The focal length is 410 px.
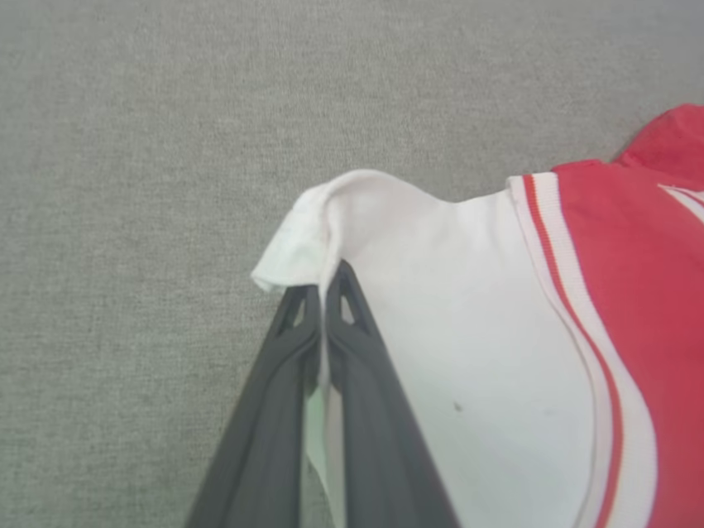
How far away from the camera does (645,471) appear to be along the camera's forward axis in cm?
15.1

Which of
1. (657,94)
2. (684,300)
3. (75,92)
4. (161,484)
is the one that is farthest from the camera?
(657,94)

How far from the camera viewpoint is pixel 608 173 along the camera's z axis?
0.660 ft

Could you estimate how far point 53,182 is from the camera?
18.6cm

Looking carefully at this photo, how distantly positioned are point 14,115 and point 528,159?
0.274m

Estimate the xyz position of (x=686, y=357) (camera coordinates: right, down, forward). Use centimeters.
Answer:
(14.1, 4.0, 17.0)

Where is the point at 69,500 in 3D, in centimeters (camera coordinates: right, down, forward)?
(-10.3, 8.6, 14.5)

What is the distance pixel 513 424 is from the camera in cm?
15.6

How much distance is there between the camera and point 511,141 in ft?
0.718

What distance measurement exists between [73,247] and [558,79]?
11.11 inches

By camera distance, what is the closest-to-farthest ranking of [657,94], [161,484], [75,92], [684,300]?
[161,484] → [684,300] → [75,92] → [657,94]

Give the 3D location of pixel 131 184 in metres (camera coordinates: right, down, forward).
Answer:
(-0.106, -0.038, 0.188)

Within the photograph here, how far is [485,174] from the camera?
0.208 metres

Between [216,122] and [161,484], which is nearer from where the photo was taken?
[161,484]

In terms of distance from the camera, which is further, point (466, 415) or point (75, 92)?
point (75, 92)

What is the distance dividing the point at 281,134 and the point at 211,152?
0.037 meters

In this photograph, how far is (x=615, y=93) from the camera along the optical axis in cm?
24.4

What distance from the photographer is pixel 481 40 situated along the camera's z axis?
25.3 centimetres

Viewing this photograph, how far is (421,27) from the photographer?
25.2 cm

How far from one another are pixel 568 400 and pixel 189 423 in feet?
0.483

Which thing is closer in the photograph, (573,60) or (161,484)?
(161,484)

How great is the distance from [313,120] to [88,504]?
19.3cm

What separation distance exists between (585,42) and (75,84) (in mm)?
319
